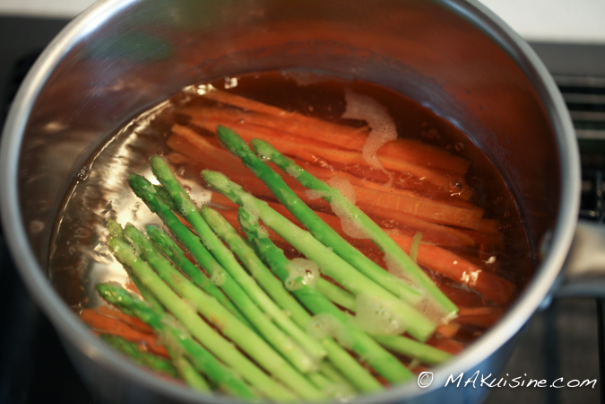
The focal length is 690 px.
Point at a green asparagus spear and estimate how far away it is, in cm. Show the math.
Position in the image: (322, 256)
Endpoints: (203, 171), (431, 333)
Size in pixels = sqrt((431 - 203)^2 + (333 - 171)^2) = 280 px
Actual size ≈ 10.0 cm
Distance from the camera = focal length * actual size / size in pixels = 690 * 10.0 / 280 = 24.6 cm
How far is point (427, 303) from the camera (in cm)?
24.8
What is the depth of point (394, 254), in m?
0.26
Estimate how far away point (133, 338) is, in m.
0.24
